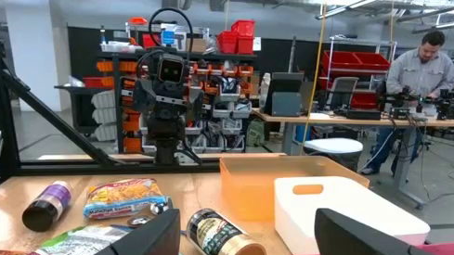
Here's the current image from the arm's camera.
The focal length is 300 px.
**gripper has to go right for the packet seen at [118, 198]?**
No

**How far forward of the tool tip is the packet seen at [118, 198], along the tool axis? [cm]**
The packet seen at [118, 198]: 36.4 centimetres.

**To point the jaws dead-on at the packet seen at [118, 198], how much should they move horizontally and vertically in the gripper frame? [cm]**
Move the gripper 18.1 centimetres left and 17.2 centimetres down.

